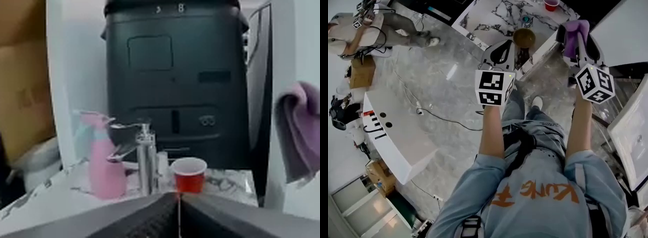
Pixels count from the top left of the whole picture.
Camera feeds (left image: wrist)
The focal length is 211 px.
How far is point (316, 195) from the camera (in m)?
0.421
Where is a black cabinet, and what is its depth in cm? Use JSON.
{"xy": [174, 70], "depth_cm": 72.0}
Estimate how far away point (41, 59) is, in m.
0.884
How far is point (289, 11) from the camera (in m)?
0.413
